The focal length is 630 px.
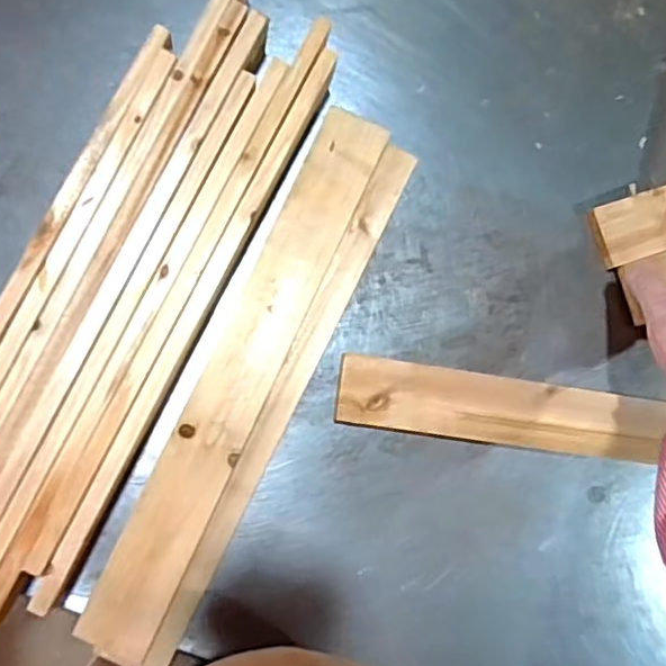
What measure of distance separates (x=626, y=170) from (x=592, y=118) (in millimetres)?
60

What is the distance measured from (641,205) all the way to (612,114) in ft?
0.319

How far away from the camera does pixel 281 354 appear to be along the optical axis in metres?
0.536

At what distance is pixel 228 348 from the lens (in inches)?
20.65

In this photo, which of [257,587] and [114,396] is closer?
[114,396]

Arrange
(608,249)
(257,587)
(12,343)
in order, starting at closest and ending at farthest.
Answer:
(12,343), (257,587), (608,249)

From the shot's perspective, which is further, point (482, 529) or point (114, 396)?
point (482, 529)

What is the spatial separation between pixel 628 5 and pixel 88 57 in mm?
526

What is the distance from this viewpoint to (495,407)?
22.28 inches

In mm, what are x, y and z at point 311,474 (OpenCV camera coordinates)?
(-20, 124, 554)

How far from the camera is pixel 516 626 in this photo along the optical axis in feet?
1.854

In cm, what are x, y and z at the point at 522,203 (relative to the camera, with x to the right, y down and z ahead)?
(17.9, -12.3, 60.6)

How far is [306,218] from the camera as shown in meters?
0.544

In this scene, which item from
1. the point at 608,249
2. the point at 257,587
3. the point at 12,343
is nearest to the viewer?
the point at 12,343

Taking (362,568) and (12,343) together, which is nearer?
(12,343)

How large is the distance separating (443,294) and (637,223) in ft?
0.634

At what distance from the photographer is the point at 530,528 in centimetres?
57.9

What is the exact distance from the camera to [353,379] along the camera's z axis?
54.7cm

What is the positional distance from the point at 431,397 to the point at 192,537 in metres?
0.232

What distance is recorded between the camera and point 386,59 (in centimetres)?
61.0

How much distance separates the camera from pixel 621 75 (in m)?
0.634

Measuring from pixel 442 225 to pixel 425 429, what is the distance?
0.189 m

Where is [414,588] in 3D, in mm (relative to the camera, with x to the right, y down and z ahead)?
(72, 226, 557)
